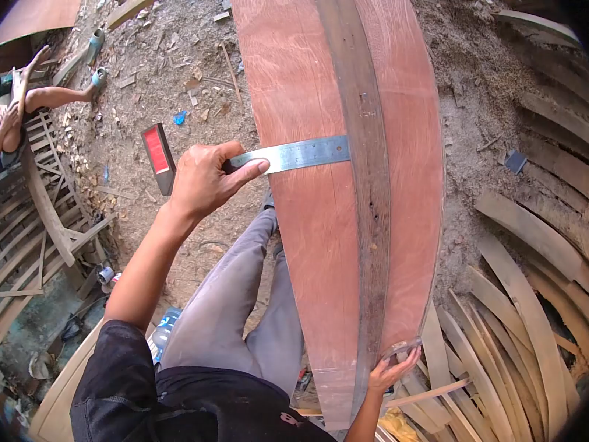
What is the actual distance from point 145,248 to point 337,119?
0.312 metres

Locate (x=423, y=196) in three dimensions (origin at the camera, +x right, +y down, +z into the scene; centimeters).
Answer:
(20.1, -3.8, 31.1)

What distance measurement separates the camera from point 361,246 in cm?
34.0

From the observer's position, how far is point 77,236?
92.1 centimetres

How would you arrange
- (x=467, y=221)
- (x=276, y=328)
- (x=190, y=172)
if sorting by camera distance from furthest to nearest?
(x=467, y=221) → (x=276, y=328) → (x=190, y=172)

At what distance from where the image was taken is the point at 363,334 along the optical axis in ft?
1.376

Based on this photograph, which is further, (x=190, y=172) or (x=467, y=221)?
(x=467, y=221)

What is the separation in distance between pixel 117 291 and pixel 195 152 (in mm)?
229

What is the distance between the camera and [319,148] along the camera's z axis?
0.293m

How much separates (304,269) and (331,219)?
0.099m

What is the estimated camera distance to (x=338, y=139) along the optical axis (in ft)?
0.937

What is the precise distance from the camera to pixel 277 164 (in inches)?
12.05

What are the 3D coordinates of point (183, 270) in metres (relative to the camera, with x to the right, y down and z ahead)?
(-0.773, 0.345, 1.420)

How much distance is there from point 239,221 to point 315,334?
83.6 centimetres

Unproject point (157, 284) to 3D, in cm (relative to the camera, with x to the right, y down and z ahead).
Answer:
(-19.3, 8.9, 26.9)

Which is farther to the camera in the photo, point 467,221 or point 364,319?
point 467,221

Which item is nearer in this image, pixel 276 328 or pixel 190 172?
pixel 190 172

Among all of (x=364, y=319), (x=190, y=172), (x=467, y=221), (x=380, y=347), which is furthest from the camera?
(x=467, y=221)

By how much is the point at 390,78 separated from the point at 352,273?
0.312 m

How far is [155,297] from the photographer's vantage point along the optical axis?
0.899 feet

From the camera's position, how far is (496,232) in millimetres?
918

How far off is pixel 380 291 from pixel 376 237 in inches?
4.40

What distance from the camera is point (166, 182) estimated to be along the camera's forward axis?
1.035 ft
